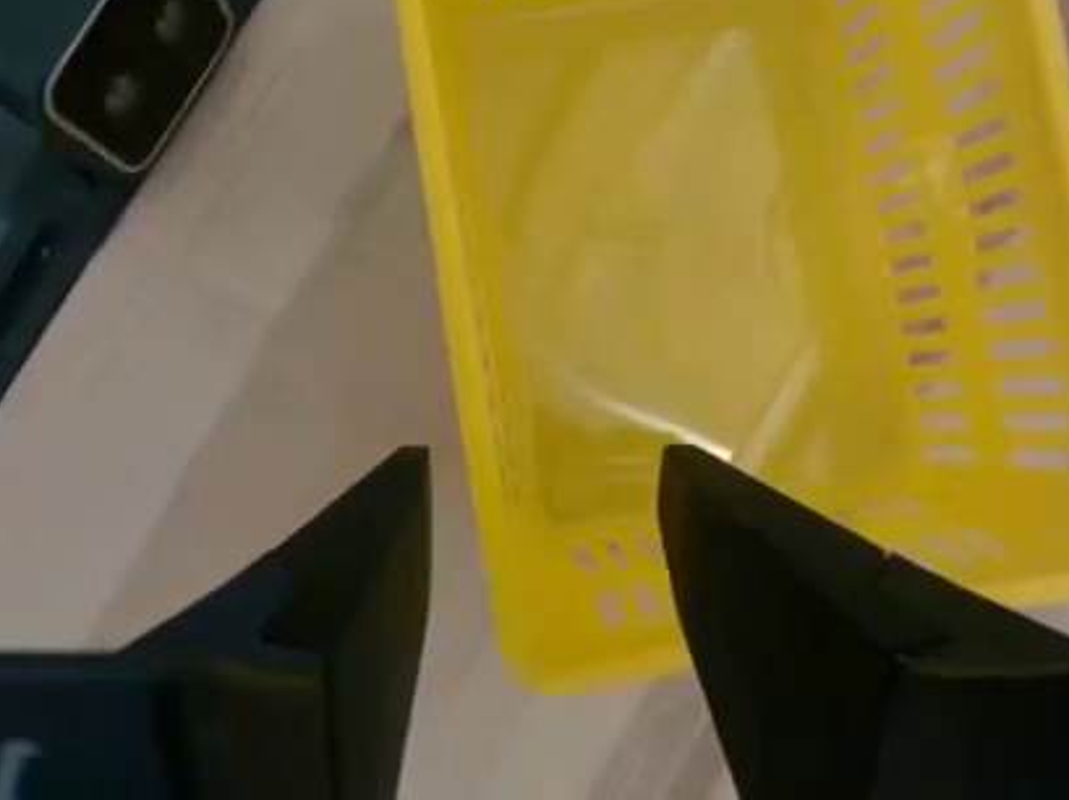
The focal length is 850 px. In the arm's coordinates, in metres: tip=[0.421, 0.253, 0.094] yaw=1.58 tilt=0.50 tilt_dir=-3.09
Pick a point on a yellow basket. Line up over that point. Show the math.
Yellow basket: at (764, 202)
Where the gripper would land: (515, 469)
Error right in the image ≈ 0.059 m
Error up in the image ≈ 0.061 m
Image right, in the arm's axes = (cos(yaw), sin(yaw)) = (cos(1.58), sin(1.58)) = (-0.009, 1.000)
Image up, in the arm's axes = (-sin(yaw), cos(yaw)) = (-1.000, -0.009)
Move = error right × image right + error up × image up = 0.059 × (-0.009, 1.000) + 0.061 × (-1.000, -0.009) = (-0.062, 0.058) m
Target = tip + move = (0.421, 0.253) + (-0.062, 0.058) = (0.359, 0.311) m
Length of the move = √((-0.062)² + 0.058²) = 0.085 m
Already lined up (within 0.02 m)? 0.085 ≥ 0.02, so no
